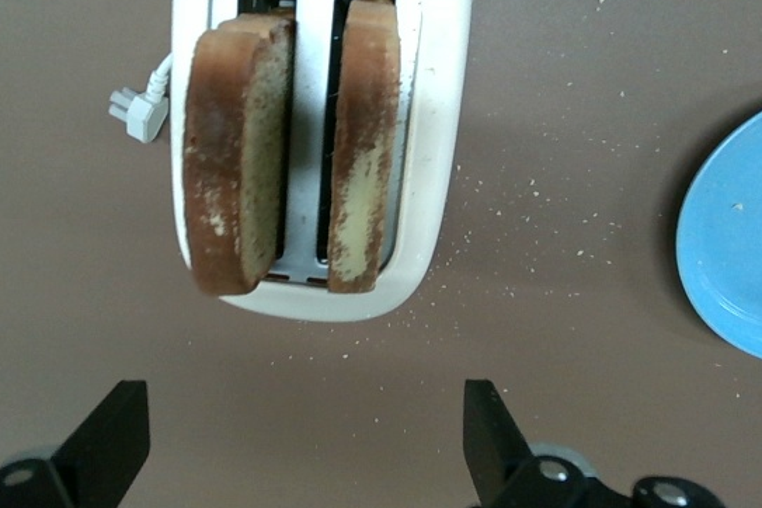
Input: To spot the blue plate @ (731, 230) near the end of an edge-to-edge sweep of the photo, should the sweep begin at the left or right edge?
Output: left
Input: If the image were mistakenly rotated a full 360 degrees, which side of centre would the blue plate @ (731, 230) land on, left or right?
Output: right
